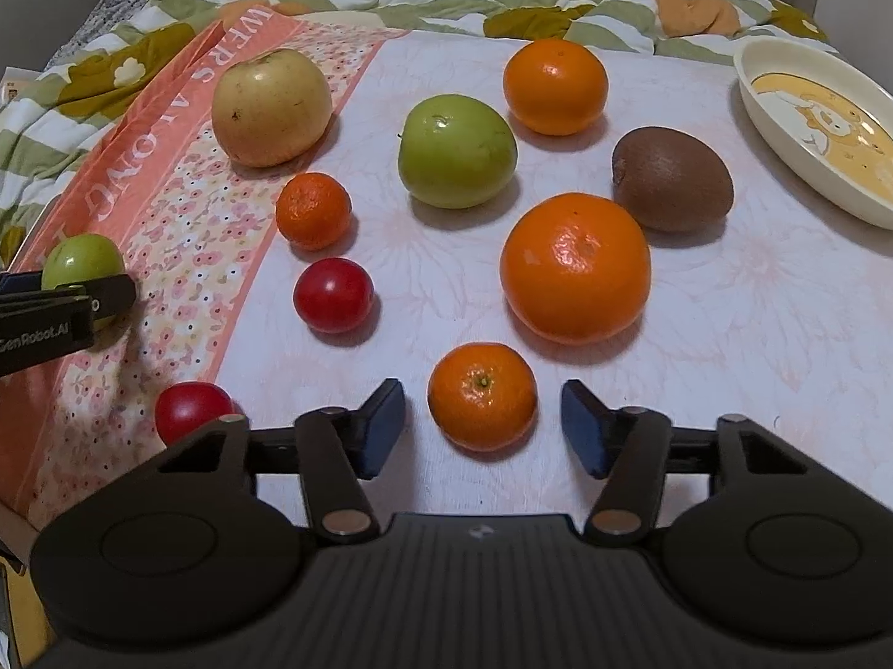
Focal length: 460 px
### Determine the physical width of the round green apple at column 458, row 155.
5.2 centimeters

### Which is closer: the bowl at column 814, row 130, the red cherry tomato at column 334, row 291?
the red cherry tomato

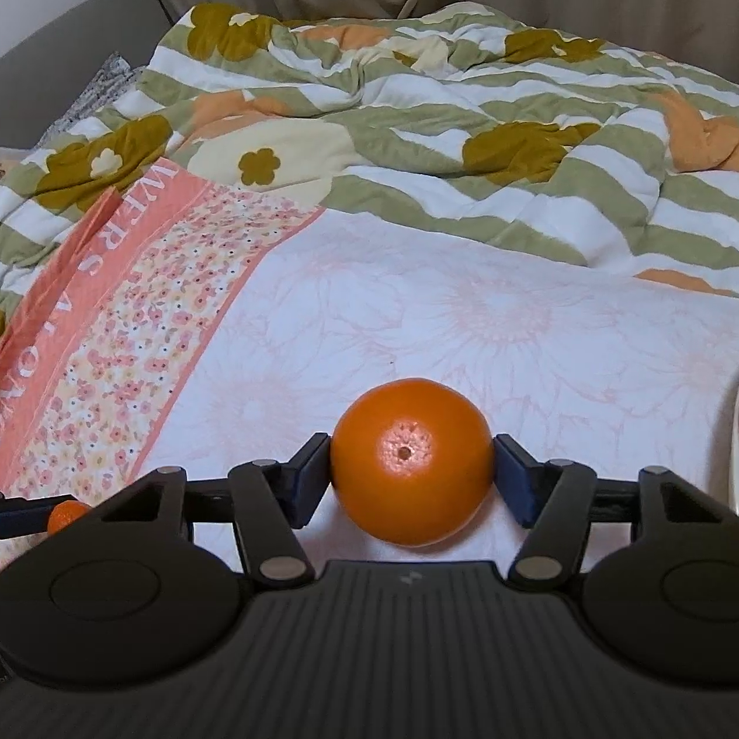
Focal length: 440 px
### Determine the physical width of the big round smooth orange at column 410, row 447.
4.9 centimeters

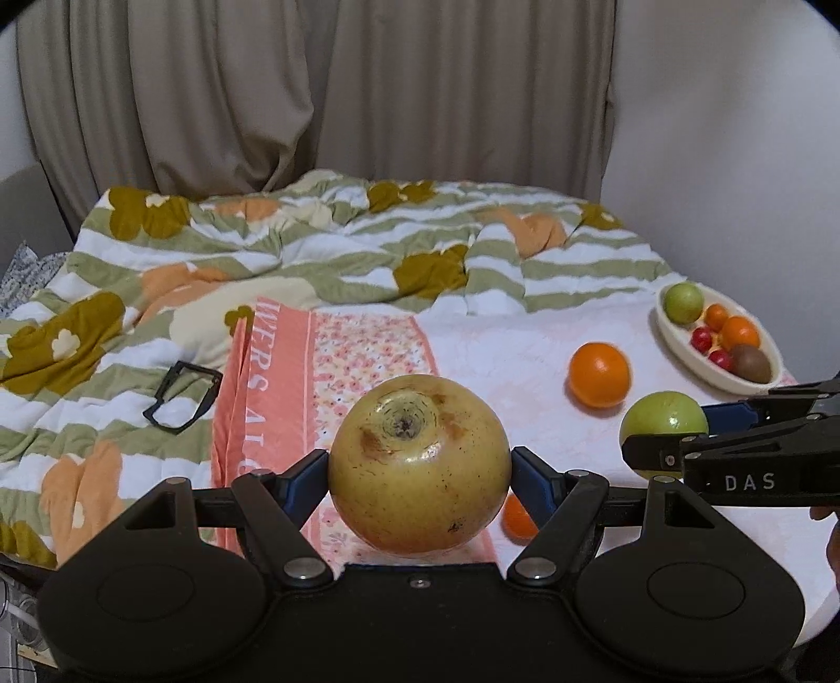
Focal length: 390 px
### Determine the physical width of the yellow apple at column 421, row 451.
6.1 centimeters

